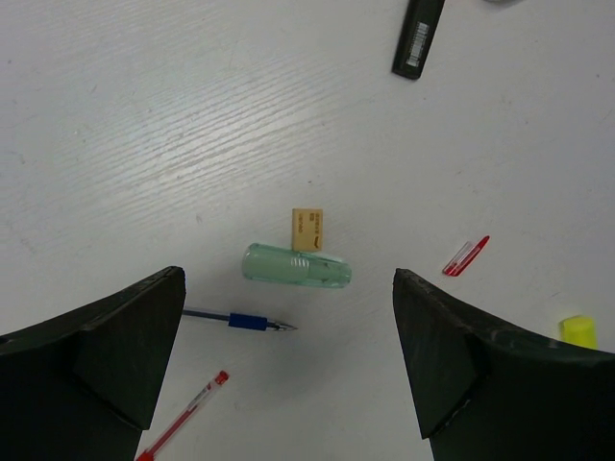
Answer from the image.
Question: How far off is the spot at pixel column 217, row 42 from whoever took this picture?
A: 43.2 cm B: 27.6 cm
Answer: B: 27.6 cm

Question: From the camera's point of view, how much farther is the spot at pixel column 488, row 254 than the spot at pixel column 151, row 413?
A: 21.0 cm B: 9.8 cm
Answer: A: 21.0 cm

Question: How far from the camera would you say the spot at pixel column 611, row 240 is?
A: 69.0 cm B: 35.0 cm C: 9.0 cm D: 17.8 cm
Answer: B: 35.0 cm

